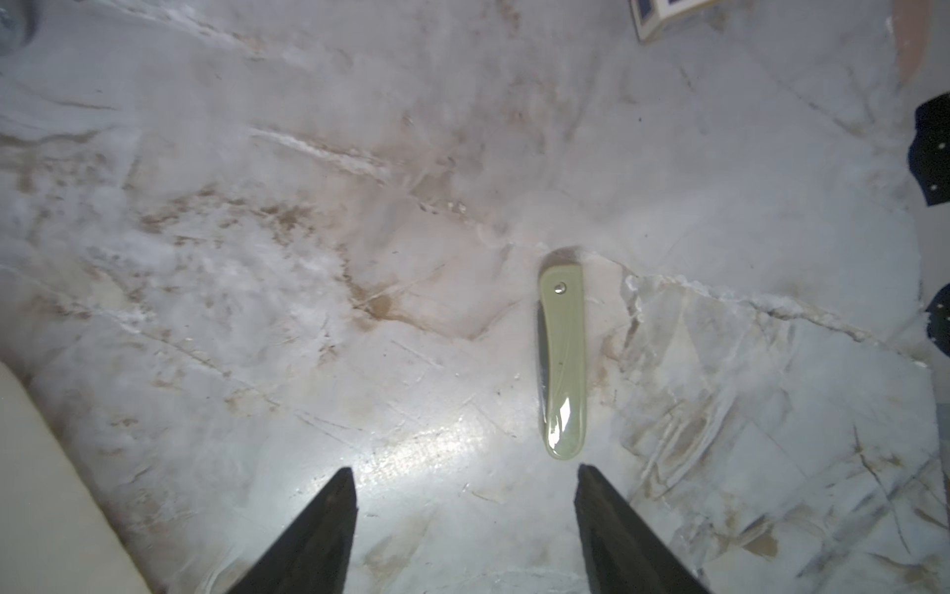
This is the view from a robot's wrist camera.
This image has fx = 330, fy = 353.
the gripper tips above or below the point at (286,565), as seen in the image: above
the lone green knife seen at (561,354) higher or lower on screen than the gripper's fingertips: higher
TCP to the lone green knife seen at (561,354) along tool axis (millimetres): 78
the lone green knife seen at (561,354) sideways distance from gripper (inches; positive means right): 2
